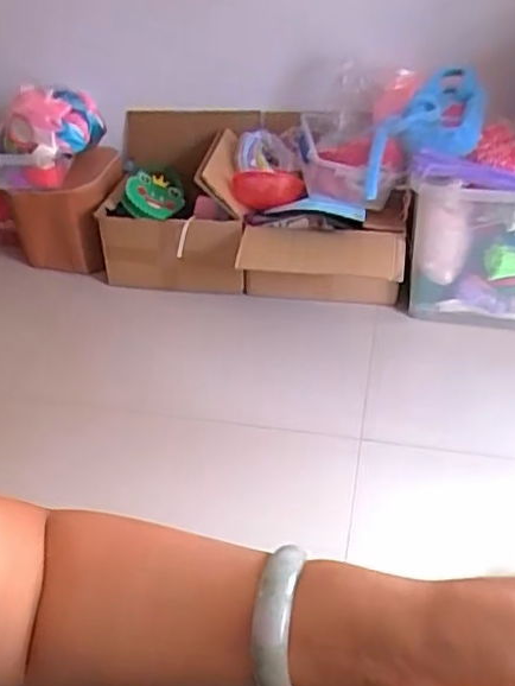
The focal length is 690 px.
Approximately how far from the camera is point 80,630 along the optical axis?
31.0 centimetres

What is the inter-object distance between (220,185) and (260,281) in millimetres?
236

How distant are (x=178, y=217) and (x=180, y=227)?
0.074 feet

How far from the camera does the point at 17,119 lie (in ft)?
5.037

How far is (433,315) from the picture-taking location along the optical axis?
160.9 centimetres

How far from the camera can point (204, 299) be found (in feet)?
5.742

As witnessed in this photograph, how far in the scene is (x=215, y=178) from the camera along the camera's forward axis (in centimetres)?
157.7

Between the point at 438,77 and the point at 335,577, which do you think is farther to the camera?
the point at 438,77

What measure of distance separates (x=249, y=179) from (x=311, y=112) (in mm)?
265

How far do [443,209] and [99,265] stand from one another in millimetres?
865

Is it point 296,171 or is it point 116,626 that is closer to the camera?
point 116,626

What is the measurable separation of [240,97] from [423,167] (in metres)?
0.613

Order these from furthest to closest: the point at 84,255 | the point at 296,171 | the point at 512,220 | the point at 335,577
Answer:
1. the point at 84,255
2. the point at 296,171
3. the point at 512,220
4. the point at 335,577

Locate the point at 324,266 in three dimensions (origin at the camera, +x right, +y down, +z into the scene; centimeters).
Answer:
(13.9, -16.0, 149.6)

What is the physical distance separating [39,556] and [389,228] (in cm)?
131.4

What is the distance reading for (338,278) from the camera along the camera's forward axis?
150.9 centimetres

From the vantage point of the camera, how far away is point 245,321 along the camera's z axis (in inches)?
68.88

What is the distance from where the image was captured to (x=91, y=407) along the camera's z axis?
1480 mm

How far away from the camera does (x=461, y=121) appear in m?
1.524

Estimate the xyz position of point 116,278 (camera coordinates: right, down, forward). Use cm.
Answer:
(-37.0, -16.9, 179.4)

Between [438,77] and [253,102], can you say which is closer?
[438,77]

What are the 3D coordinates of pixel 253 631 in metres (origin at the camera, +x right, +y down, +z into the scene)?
(-0.002, 0.130, 0.300)

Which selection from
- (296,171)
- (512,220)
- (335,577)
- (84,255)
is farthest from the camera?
(84,255)
